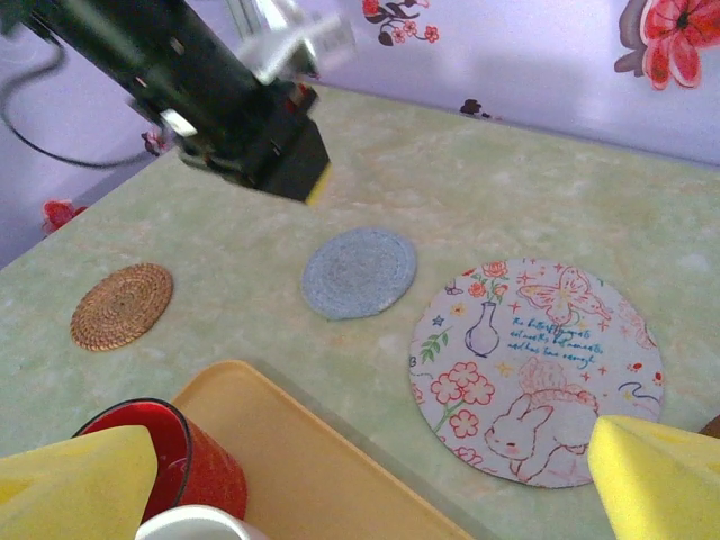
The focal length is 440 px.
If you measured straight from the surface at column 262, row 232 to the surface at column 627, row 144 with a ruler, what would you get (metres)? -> 0.402 m
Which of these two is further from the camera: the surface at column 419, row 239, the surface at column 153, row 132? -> the surface at column 153, row 132
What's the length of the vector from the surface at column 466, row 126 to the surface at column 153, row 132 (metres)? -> 0.485 m
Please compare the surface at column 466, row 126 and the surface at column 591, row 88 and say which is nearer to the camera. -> the surface at column 591, row 88
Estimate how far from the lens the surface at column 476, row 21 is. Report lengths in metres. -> 0.480 m
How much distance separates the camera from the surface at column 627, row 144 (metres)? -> 0.463 m
